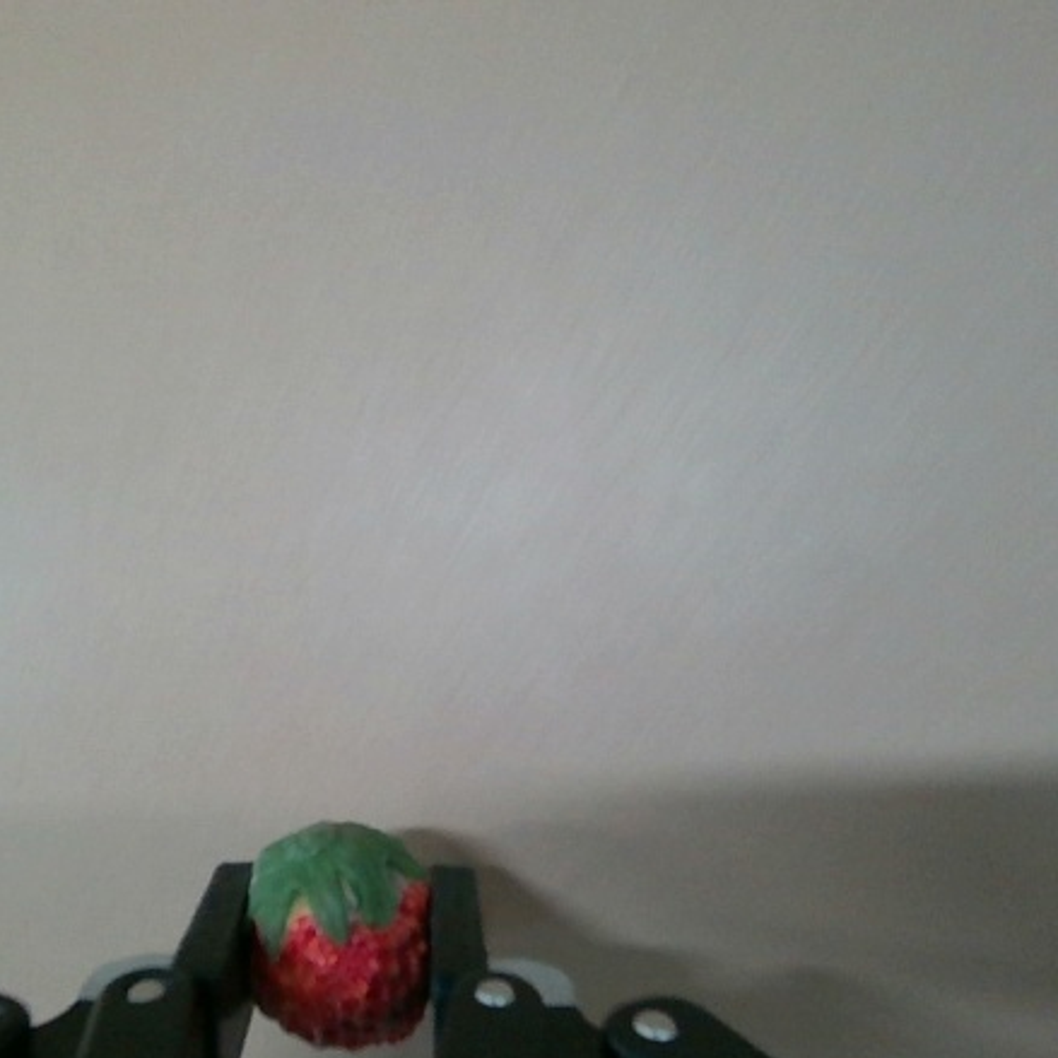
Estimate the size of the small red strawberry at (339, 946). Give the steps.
Actual span ≈ 3.2 cm
Edge pixels: (339, 823), (339, 1047)
Span in pixels = 1047 - 823 = 224 px
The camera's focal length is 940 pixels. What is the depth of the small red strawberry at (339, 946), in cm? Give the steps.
Depth = focal length * actual span / span in pixels = 940 * 3.2 / 224 = 13.4 cm
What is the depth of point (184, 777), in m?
0.192
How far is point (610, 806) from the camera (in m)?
0.160
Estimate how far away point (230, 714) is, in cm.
18.9
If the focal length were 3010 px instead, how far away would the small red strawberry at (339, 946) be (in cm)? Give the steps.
Depth = focal length * actual span / span in pixels = 3010 * 3.2 / 224 = 43.0 cm
